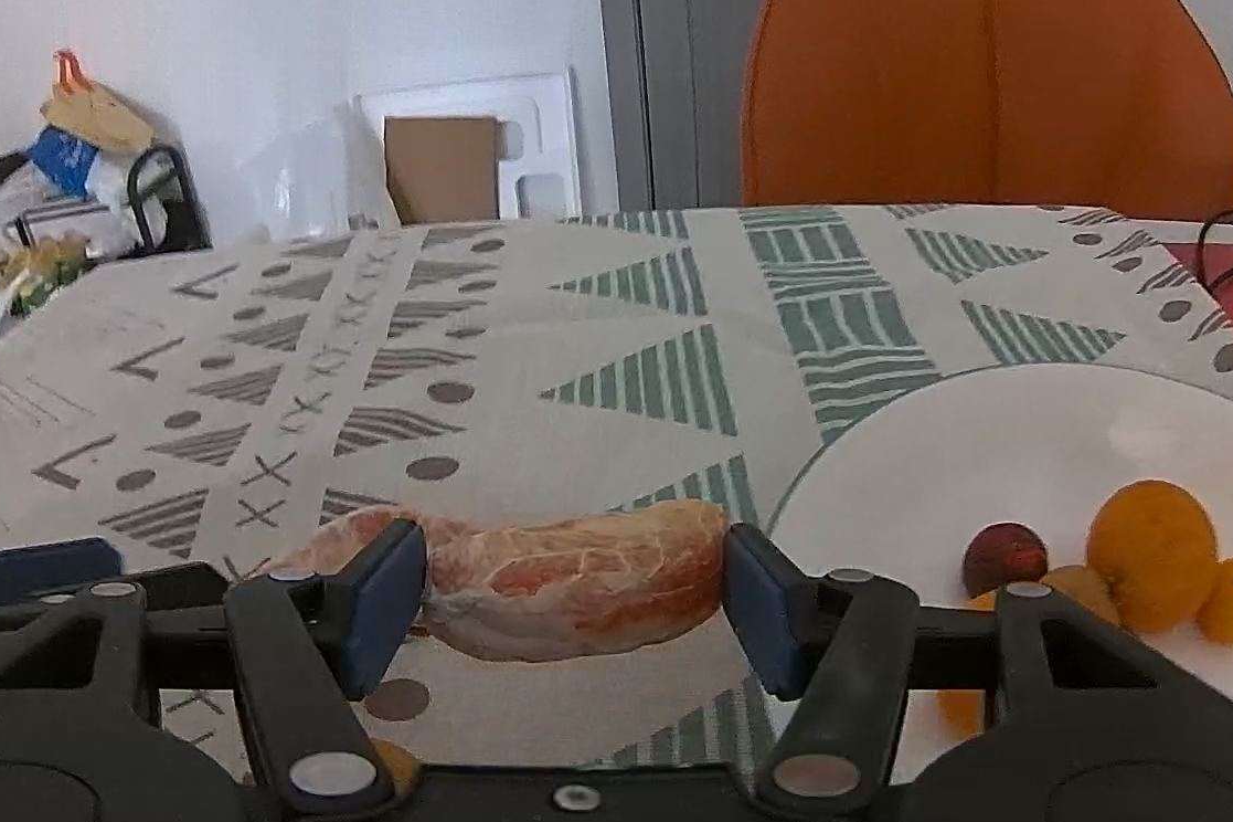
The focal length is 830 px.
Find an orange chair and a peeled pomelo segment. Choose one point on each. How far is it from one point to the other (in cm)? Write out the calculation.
Orange chair: pixel (996, 64), depth ≈ 63.3 cm
Peeled pomelo segment: pixel (574, 577), depth ≈ 12.0 cm
Gap in the image plane ≈ 46.4 cm
Depth gap = 63.3 − 12.0 = 51.3 cm
Total distance = √(gap in the image plane² + depth gap²) = √(46.4² + 51.3²) = 69.2 cm
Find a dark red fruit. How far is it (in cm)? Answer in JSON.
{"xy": [1003, 555], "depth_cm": 20.0}
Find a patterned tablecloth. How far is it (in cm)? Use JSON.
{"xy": [554, 294], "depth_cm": 39.2}
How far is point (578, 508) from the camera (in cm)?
26.5
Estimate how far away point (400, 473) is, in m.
0.29
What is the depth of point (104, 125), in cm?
157.2
